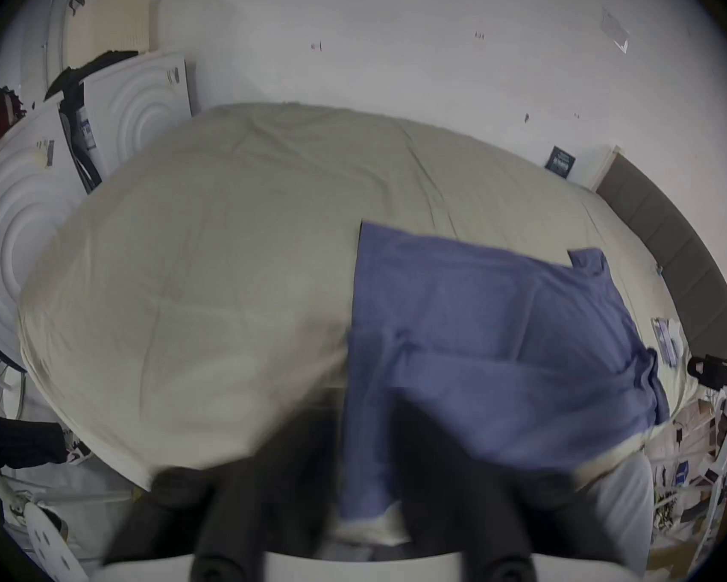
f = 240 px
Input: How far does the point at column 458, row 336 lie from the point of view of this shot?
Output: 25.6 cm
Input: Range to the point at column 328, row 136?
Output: 53.4 cm
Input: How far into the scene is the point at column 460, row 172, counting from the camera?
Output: 52.1 cm
